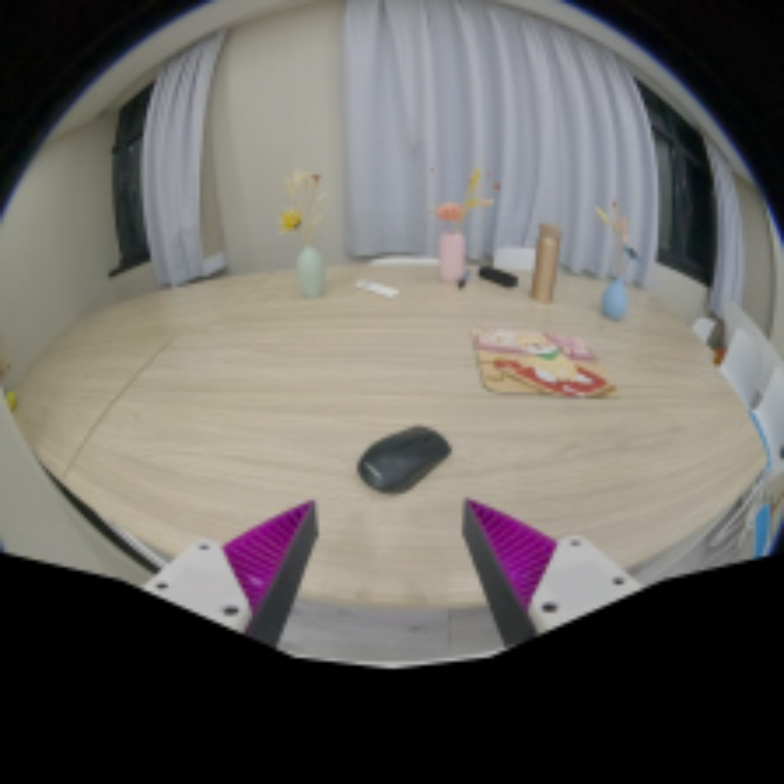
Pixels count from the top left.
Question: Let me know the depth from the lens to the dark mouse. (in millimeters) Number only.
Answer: 308

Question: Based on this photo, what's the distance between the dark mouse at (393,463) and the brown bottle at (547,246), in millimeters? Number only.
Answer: 673

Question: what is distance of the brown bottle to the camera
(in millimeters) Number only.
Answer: 638

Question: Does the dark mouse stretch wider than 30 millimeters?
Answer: Yes.

